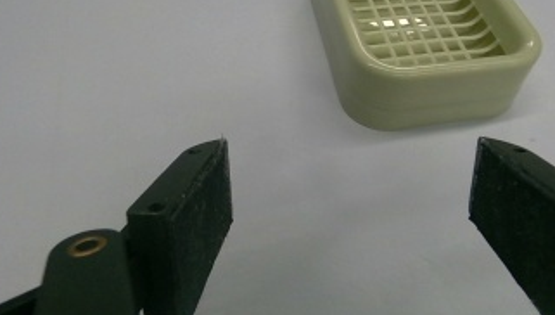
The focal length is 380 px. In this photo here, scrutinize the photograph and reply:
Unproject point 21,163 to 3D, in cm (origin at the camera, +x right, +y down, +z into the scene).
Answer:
(-10.5, 0.2, 16.5)

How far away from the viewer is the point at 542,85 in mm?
176

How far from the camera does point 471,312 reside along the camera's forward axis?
123 millimetres

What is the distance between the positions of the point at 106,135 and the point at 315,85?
0.318ft

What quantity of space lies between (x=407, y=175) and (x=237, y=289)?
0.262 ft

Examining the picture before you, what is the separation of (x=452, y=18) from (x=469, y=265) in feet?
0.411

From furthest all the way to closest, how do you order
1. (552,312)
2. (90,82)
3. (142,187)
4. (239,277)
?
(90,82)
(142,187)
(239,277)
(552,312)

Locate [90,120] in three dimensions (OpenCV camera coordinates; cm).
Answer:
(-8.3, -1.7, 17.6)

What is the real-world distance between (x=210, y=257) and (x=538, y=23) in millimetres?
226

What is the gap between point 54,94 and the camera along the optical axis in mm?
186

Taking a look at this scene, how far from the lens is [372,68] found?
14.4 centimetres

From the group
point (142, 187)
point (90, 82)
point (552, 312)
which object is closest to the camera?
point (552, 312)

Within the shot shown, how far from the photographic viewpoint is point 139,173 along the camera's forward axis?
0.160 metres

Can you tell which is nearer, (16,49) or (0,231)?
(0,231)

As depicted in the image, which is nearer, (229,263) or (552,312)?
(552,312)

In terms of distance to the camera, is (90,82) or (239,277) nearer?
(239,277)

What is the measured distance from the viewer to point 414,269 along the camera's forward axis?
13.2 cm

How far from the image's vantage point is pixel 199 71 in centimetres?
19.0

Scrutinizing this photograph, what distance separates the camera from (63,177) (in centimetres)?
16.1

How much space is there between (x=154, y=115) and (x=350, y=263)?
10.8 cm

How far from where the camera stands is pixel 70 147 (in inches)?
6.63

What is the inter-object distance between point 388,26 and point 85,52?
0.156 m

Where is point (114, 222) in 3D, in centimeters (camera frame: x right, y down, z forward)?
(-6.1, 2.4, 14.9)
